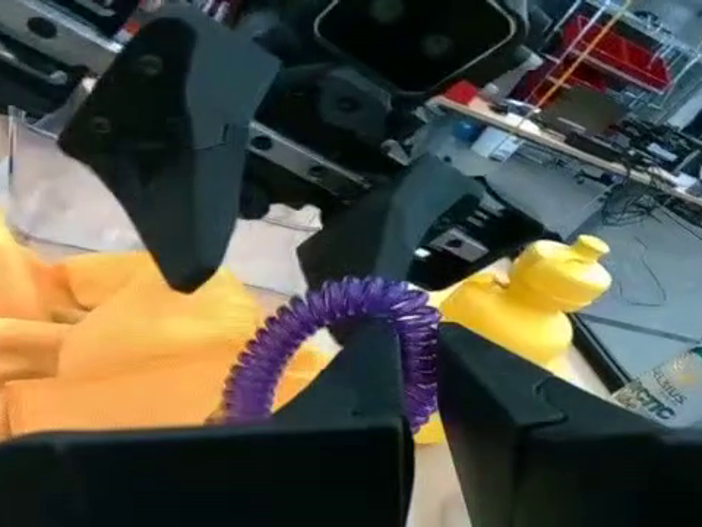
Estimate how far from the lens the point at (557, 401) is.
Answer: In this image, the depth of the point at (557, 401) is roughly 2.6 in.
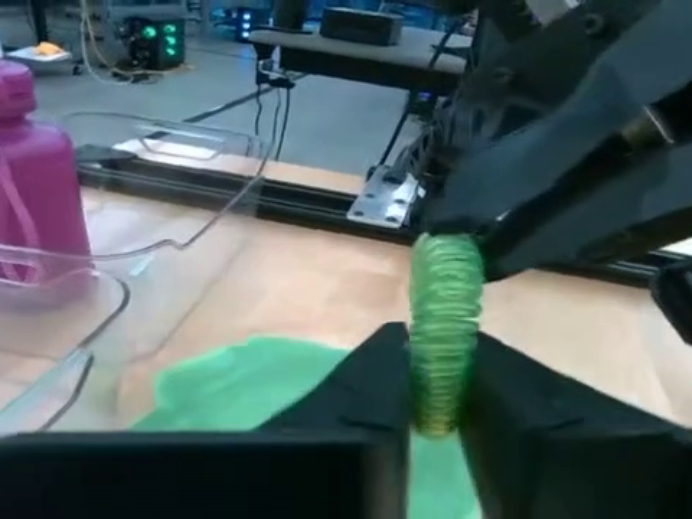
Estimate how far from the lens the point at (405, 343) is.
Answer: In this image, the depth of the point at (405, 343) is roughly 3.5 in.
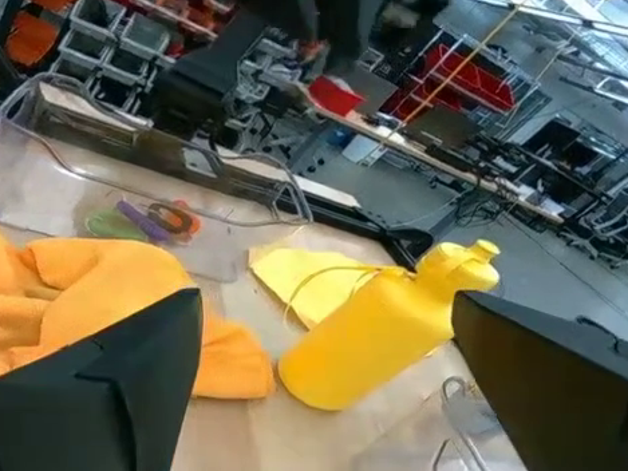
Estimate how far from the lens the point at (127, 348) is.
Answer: In this image, the depth of the point at (127, 348) is roughly 2.8 in.
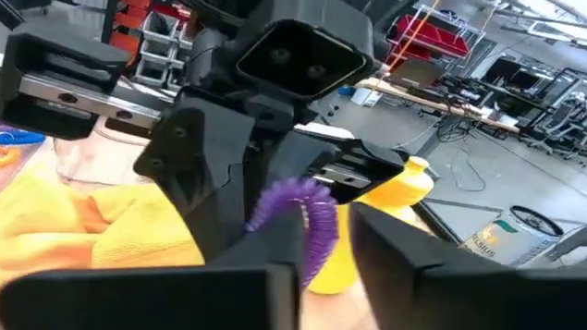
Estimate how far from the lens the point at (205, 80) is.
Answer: In this image, the depth of the point at (205, 80) is roughly 5.8 in.
